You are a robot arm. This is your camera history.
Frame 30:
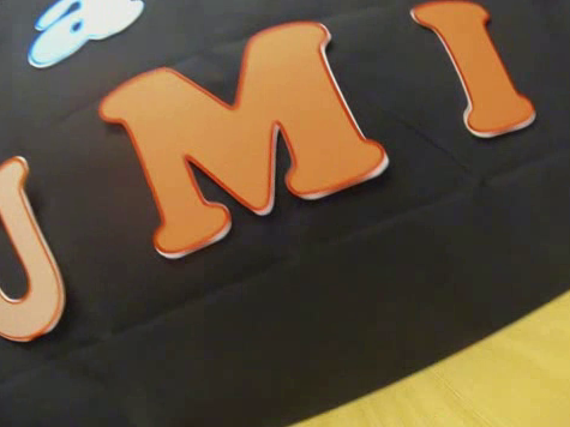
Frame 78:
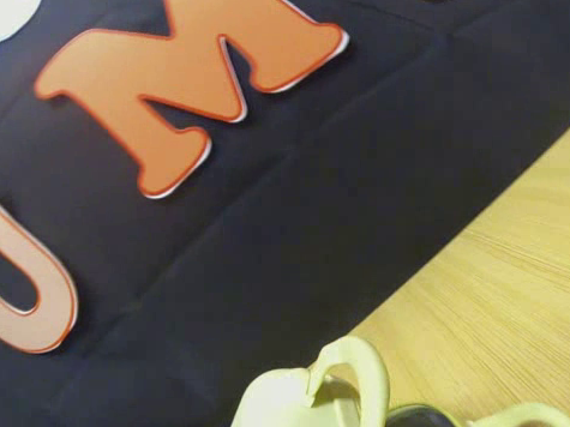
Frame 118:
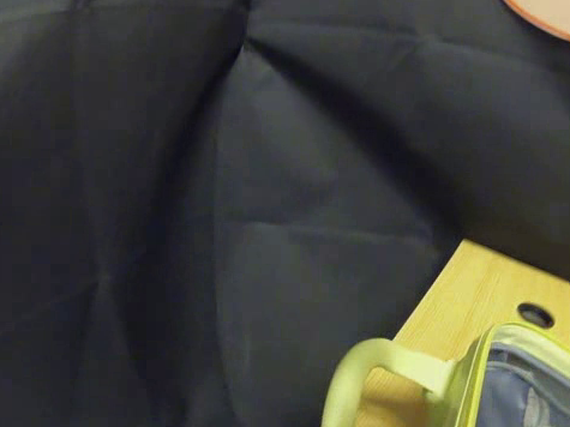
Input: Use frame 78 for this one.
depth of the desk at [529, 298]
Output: Maybe 15.2 inches.
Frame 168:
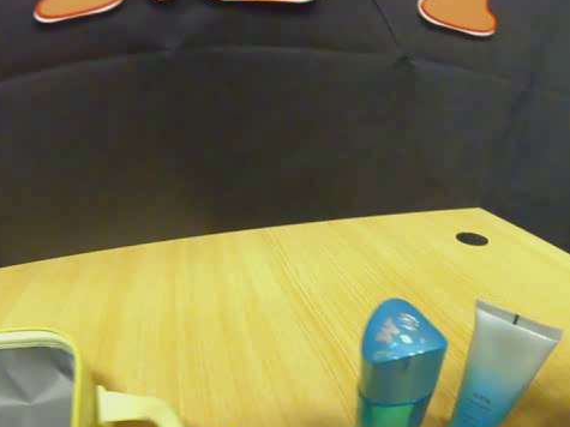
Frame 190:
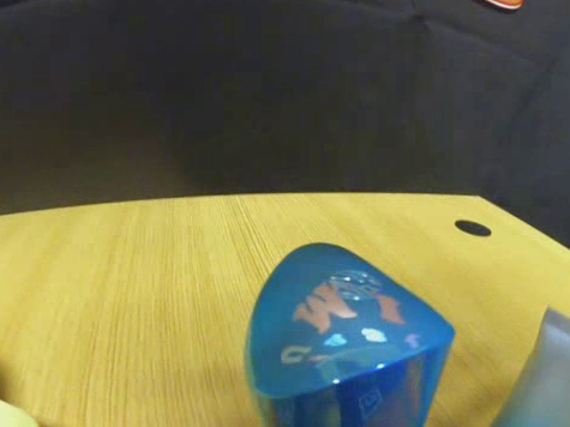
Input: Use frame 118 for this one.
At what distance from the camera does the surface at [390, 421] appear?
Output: 8.1 inches.
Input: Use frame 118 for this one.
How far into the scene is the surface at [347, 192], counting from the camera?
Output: It's roughly 22.2 inches from the lens.
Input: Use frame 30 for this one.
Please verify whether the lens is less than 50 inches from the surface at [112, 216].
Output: Yes.
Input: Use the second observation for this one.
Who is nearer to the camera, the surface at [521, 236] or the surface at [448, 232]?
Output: It's the surface at [521, 236].
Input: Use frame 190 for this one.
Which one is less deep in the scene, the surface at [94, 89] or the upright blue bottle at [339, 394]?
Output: The upright blue bottle at [339, 394] is closer.
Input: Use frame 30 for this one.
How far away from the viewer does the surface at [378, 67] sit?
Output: It's about 23.2 inches away.
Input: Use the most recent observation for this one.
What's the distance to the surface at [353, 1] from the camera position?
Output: Looks like 16.4 inches.
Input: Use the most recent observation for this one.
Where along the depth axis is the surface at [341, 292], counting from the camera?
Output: Close to 3.0 inches.
